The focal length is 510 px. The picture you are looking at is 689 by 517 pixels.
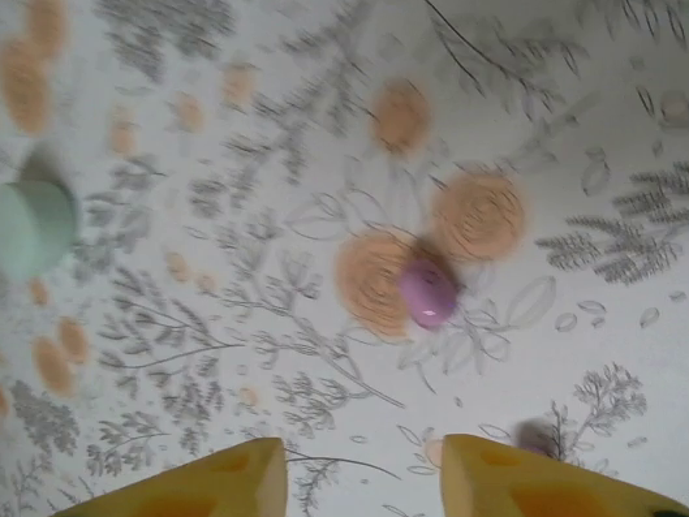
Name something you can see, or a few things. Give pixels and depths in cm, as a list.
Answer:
- earbud (429, 293): 15.4 cm

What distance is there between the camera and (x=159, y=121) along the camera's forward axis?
0.705ft

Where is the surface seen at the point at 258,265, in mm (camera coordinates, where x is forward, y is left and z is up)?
(206, 34, -3)

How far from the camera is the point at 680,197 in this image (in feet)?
0.401

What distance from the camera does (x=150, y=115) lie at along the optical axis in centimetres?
21.7

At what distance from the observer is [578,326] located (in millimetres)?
144

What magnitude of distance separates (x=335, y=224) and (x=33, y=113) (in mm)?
188

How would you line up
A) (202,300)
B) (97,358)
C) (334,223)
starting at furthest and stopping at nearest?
(97,358), (202,300), (334,223)

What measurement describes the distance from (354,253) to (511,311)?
2.23 inches

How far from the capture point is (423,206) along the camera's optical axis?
0.160 meters

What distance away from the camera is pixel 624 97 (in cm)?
12.3

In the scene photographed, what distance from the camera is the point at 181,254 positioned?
230mm

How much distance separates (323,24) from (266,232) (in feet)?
0.256

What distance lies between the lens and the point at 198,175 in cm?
21.1

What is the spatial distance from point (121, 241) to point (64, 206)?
0.039 meters

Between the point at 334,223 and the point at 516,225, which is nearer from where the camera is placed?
the point at 516,225

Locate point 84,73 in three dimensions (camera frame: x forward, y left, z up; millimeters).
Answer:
(233, 118, 84)

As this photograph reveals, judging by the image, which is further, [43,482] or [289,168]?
[43,482]
